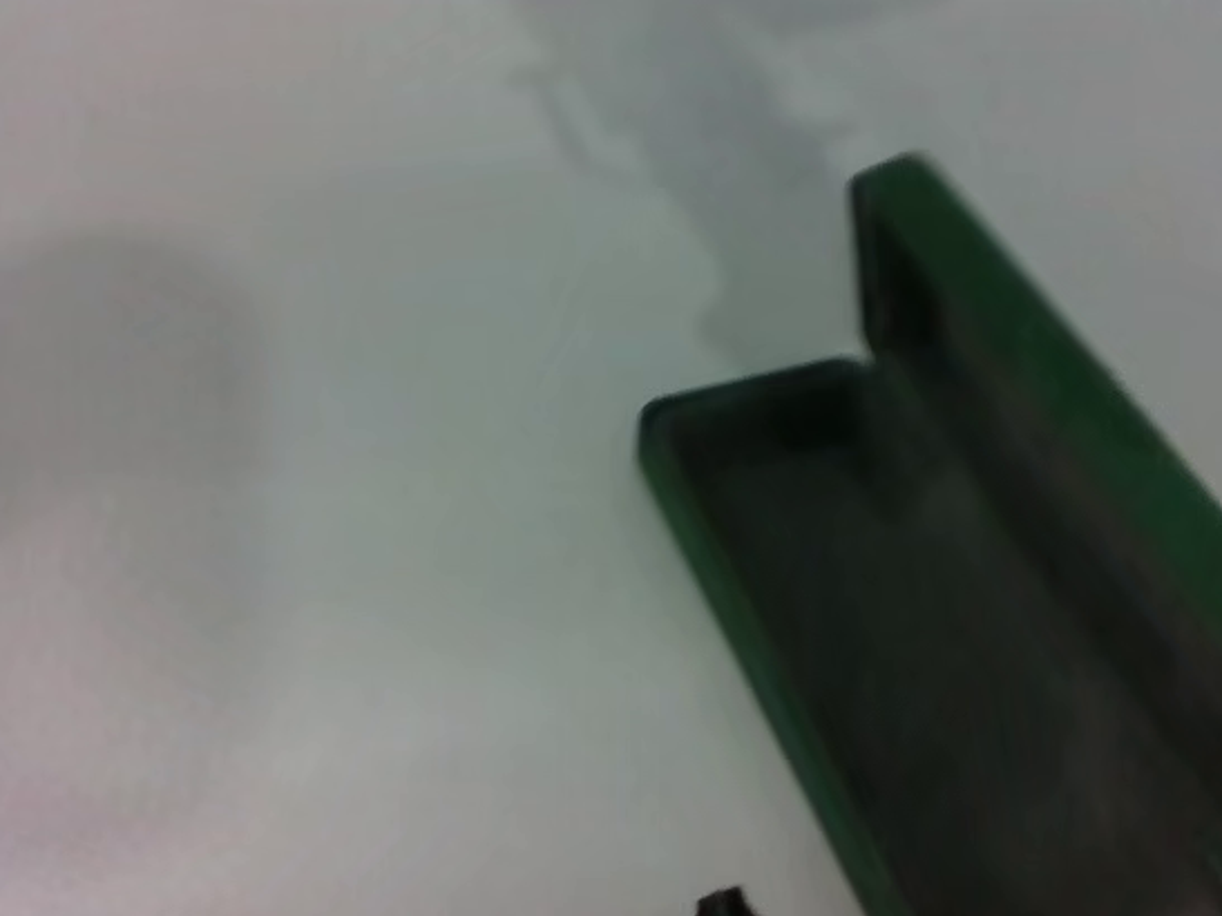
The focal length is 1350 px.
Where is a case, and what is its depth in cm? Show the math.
Location: (1017, 711)
Opposite edges: (792, 764), (1180, 458)
Size in the image = √((1180 - 792)² + (764 - 458)²) = 494 px
Actual size ≈ 10.0 cm
Depth = focal length × actual size / size in the image = 1350 × 10.0 / 494 = 27.3 cm
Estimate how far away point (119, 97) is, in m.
0.392
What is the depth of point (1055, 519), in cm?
28.1
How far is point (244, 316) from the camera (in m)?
0.347
